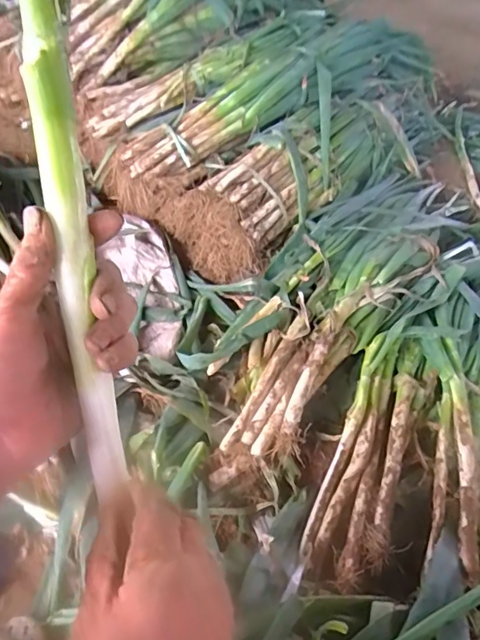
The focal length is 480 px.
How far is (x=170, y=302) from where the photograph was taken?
107.8 centimetres

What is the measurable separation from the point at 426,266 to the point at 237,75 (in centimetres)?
75.7

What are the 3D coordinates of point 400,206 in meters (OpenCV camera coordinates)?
(0.443, -0.312, 1.320)

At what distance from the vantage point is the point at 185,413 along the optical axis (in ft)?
2.81

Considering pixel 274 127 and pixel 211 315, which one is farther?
pixel 274 127

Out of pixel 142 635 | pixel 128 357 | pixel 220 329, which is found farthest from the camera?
pixel 220 329

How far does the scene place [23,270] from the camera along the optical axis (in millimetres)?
245

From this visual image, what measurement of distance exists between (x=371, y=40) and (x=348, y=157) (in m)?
0.34

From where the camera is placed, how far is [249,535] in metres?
0.72

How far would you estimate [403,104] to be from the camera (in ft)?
5.11

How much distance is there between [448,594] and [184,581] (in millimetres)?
544

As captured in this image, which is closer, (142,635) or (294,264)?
(142,635)

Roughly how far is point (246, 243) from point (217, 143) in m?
0.34

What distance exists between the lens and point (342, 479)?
0.78m

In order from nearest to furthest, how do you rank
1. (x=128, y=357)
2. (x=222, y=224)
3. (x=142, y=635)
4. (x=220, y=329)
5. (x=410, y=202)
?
(x=142, y=635)
(x=128, y=357)
(x=220, y=329)
(x=222, y=224)
(x=410, y=202)

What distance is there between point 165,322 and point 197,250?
0.28m

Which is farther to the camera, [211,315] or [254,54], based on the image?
[254,54]

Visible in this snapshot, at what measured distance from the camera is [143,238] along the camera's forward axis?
120.6 centimetres

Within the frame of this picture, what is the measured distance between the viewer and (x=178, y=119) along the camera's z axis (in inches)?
54.95

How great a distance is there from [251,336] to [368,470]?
1.091ft

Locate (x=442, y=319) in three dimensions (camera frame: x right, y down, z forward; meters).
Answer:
(0.429, -0.002, 1.014)

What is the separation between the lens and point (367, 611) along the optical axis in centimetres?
59.0

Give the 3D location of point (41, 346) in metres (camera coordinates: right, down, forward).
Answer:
(-0.104, 0.014, 0.251)
